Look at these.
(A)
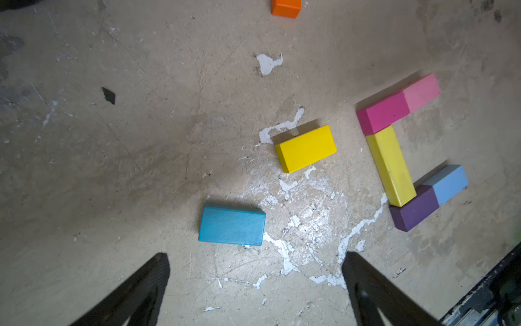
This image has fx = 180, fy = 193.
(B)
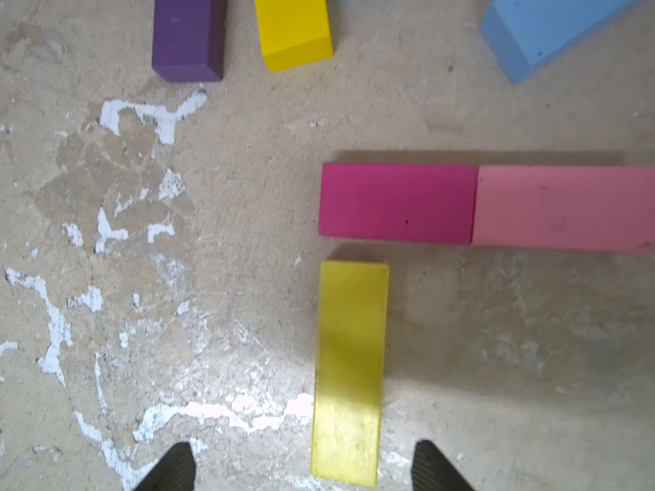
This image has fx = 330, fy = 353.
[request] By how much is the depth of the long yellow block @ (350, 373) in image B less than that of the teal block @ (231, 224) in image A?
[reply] 2.8 cm
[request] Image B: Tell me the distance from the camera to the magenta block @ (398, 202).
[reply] 13.2 cm
